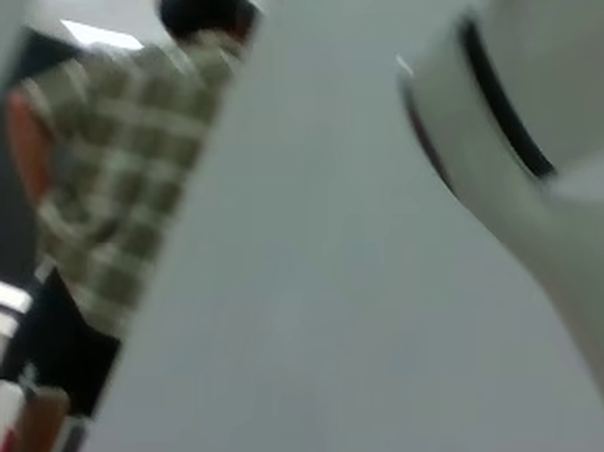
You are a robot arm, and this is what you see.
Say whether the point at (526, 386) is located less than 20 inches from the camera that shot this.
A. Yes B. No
B. No
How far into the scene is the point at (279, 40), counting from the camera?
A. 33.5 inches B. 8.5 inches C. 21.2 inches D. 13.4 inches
A. 33.5 inches
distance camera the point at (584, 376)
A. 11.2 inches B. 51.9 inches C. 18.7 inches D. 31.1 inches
D. 31.1 inches
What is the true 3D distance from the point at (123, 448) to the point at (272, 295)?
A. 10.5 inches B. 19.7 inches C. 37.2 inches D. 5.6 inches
D. 5.6 inches
